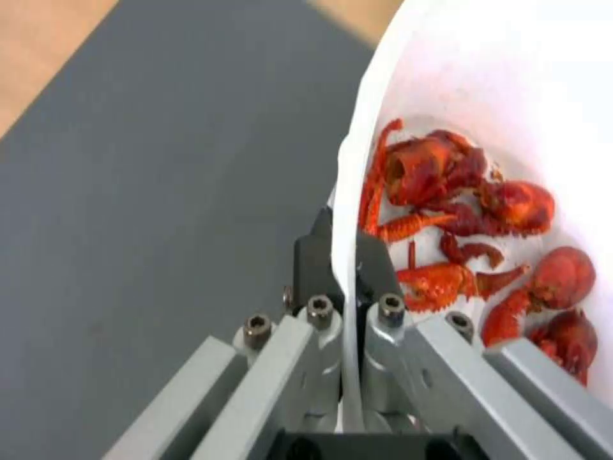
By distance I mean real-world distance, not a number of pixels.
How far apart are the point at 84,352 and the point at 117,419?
0.041 m

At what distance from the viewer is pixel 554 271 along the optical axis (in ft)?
0.674

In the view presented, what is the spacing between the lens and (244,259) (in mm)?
250

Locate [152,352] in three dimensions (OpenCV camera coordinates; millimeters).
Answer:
(-109, 65, 216)

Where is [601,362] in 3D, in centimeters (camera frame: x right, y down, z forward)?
(18.5, 6.2, 19.2)

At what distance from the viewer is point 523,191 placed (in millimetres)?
212

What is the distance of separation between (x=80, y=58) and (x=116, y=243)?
0.135m

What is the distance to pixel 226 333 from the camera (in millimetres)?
231

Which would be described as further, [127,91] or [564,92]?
[127,91]

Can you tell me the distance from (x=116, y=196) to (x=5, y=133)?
8.9 cm

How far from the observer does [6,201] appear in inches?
8.61

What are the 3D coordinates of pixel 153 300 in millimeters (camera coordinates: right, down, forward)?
(-113, 39, 225)

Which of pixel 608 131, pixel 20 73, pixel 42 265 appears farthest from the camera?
pixel 20 73

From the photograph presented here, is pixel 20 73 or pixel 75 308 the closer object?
pixel 75 308

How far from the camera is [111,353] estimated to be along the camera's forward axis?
20.9 centimetres

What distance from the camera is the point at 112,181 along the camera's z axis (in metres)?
0.241

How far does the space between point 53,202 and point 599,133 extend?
377 millimetres

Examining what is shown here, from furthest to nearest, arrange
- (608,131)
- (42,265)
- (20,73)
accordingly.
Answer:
(20,73), (42,265), (608,131)

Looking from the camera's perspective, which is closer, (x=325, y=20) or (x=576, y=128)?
(x=576, y=128)

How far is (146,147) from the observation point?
0.837 ft

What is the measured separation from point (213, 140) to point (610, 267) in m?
0.299

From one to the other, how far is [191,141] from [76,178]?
0.089 meters

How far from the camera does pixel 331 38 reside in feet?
1.118
